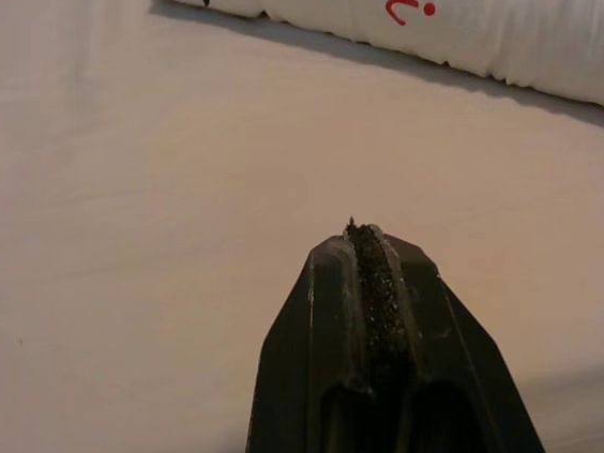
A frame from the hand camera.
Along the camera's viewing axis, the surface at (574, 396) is 18.1 cm out.
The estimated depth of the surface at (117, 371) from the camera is 18.0 cm.
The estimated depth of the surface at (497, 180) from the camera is 22.9 cm.
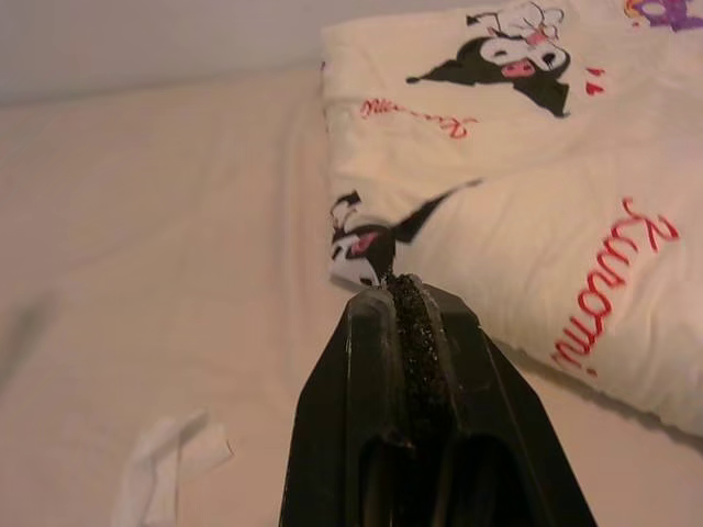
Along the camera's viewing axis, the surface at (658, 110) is 49.0 cm out.
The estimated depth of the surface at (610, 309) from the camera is 28.3 cm.
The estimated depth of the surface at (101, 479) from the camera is 33.3 cm.
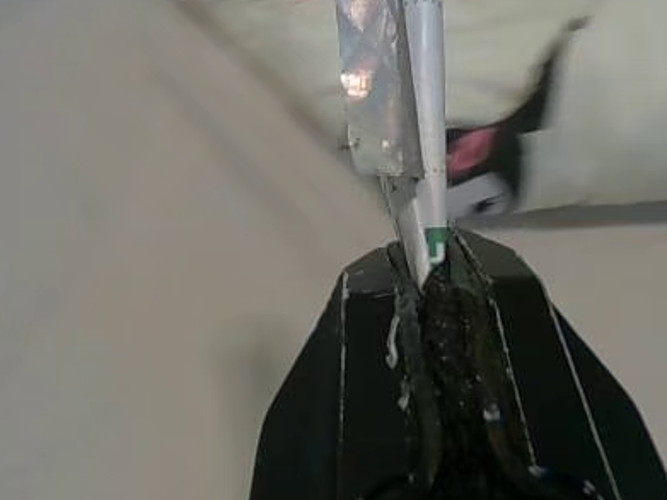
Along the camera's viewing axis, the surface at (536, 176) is 42.8 cm out.
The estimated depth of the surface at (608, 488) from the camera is 6.1 cm.
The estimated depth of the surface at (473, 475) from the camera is 6.5 cm.
